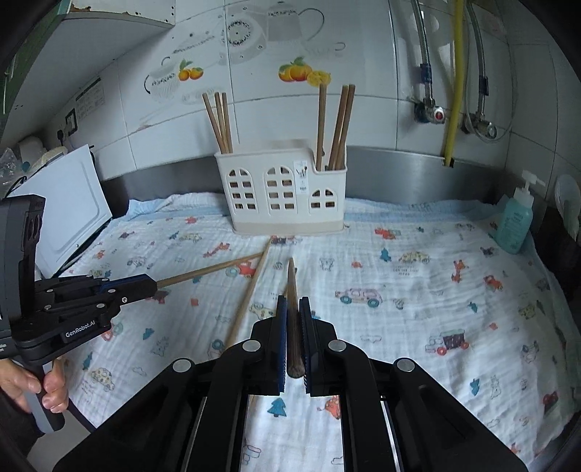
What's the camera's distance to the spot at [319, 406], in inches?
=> About 6.2 in.
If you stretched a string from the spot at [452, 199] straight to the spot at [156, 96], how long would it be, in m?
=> About 0.734 m.
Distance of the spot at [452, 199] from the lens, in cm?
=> About 40.3 cm.
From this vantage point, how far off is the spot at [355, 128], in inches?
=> About 15.2 in.
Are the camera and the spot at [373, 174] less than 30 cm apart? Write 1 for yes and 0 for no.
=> 0
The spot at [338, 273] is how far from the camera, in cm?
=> About 28.7 cm.
